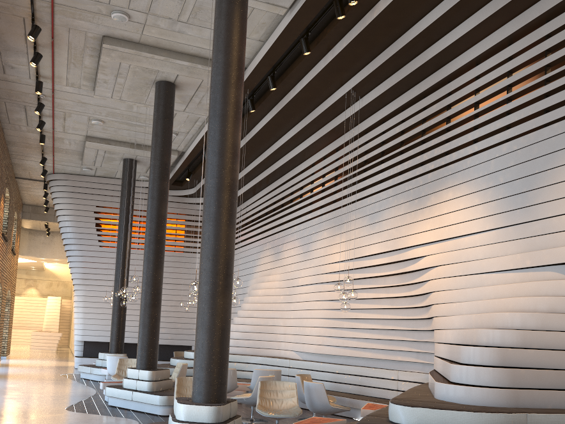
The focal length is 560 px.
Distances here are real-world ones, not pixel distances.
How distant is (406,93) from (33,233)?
2491cm

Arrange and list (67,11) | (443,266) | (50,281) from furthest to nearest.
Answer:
(50,281), (67,11), (443,266)

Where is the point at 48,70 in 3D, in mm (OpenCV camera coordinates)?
(-4386, -2619, 10893)

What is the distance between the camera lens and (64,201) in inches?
707

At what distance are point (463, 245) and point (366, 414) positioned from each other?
116 inches

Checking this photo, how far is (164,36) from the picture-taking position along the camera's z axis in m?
9.48

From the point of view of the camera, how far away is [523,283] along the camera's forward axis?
6.20 metres

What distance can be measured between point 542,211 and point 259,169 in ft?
29.7

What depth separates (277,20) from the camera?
8.88m

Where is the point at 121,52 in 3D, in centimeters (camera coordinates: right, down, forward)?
(-270, -264, 977)

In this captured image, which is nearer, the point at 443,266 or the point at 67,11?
the point at 443,266

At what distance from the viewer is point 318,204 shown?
39.3 ft

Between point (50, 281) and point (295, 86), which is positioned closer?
point (295, 86)

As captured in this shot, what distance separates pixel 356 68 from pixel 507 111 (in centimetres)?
294

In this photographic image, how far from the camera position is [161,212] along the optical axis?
10.3m

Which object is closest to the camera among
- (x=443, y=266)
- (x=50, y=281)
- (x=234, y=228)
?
(x=234, y=228)

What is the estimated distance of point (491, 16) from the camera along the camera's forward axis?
7214mm

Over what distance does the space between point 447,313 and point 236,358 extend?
6.57 m

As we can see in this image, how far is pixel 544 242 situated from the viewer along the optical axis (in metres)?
6.29

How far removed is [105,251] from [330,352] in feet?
32.1

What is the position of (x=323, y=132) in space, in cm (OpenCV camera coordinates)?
(81, -155, 1144)

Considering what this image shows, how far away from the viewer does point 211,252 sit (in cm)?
598
